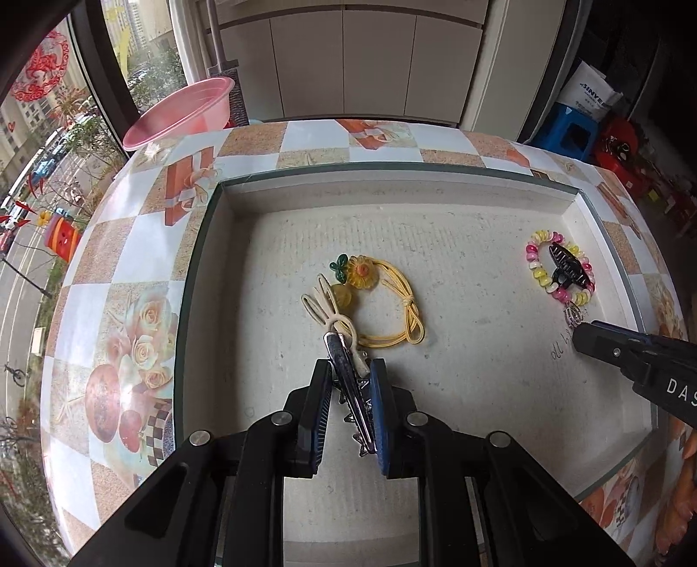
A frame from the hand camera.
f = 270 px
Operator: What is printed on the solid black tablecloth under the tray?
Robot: The tablecloth isn't solid black; it has a white and tan checked pattern with flowers and fruit.
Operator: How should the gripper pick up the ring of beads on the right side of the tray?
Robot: Close gently on the beads and lift slowly, so the string isn't stretched or snapped.
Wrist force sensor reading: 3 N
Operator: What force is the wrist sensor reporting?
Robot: The wrist sensor is reporting 3 N.
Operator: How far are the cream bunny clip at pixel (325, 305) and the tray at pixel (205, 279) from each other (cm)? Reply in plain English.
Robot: Measured point to point, the cream bunny clip at pixel (325, 305) and the tray at pixel (205, 279) are 6.8 centimetres apart.
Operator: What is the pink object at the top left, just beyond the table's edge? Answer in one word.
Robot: Basin
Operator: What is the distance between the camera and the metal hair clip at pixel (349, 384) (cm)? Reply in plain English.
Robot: The metal hair clip at pixel (349, 384) sits 12.2 centimetres from the camera.
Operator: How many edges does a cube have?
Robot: Twelve edges
